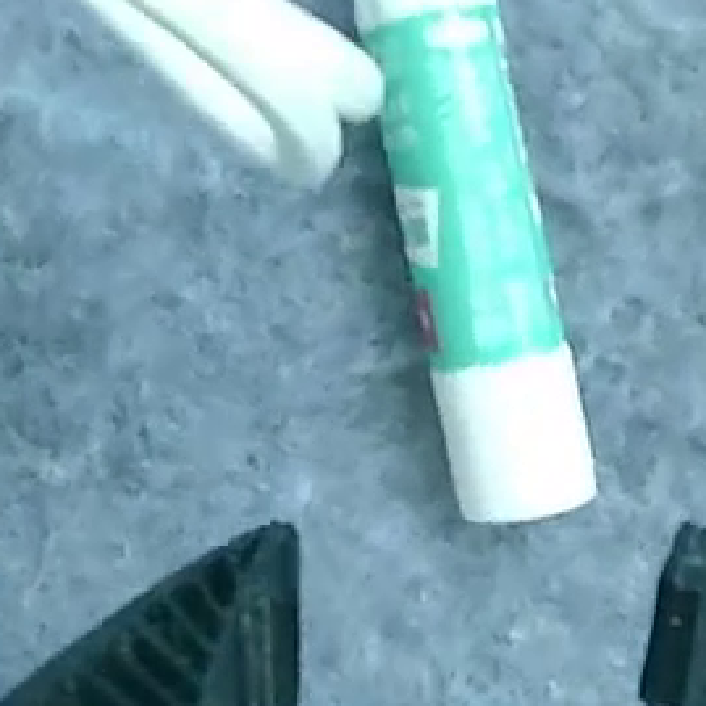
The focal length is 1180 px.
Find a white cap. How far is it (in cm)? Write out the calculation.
Location: (515, 426)
Endpoints: (501, 365), (533, 519)
Size in pixels = sqrt((533 - 501)^2 + (519 - 365)^2) = 157 px
Actual size: about 2.2 cm
Depth = focal length * actual size / size in pixels = 1180 * 2.2 / 157 = 16.5 cm
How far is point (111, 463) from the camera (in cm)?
17.8
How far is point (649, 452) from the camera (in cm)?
17.7
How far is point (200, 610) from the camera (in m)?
0.11
